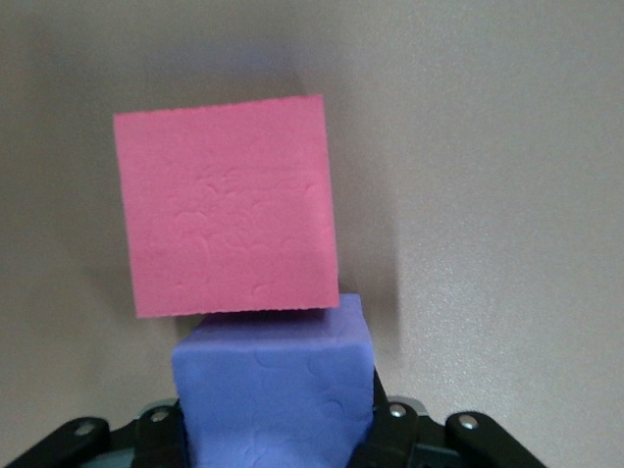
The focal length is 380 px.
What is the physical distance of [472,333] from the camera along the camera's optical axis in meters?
0.163

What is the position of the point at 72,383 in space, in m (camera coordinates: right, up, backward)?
(-0.114, -0.071, -0.178)

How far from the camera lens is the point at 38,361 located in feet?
0.588

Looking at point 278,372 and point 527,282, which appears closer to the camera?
point 278,372

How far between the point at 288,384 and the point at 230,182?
0.193 ft

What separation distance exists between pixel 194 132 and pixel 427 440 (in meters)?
0.108

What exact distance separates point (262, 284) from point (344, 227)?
6.7 cm

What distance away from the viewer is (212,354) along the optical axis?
0.344ft

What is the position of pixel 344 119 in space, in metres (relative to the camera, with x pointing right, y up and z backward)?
(0.014, 0.049, -0.162)

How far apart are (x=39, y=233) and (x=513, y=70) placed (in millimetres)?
222

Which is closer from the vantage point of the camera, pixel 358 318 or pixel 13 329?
pixel 358 318

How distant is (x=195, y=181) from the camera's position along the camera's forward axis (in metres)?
0.107

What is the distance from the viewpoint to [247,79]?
16.4 cm

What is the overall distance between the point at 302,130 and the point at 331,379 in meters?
0.069

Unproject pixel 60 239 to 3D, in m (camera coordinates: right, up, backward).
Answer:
(-0.117, -0.003, -0.175)

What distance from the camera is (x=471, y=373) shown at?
16.5 cm

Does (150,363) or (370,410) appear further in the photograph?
(150,363)

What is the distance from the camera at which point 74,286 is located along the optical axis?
17.6 centimetres

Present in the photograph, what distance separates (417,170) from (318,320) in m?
0.080

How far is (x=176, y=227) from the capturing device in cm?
10.8

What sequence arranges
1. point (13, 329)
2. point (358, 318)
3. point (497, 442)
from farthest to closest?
point (13, 329) > point (358, 318) > point (497, 442)

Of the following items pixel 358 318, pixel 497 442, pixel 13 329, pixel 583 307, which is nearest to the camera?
pixel 497 442

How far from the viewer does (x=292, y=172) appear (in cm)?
10.6
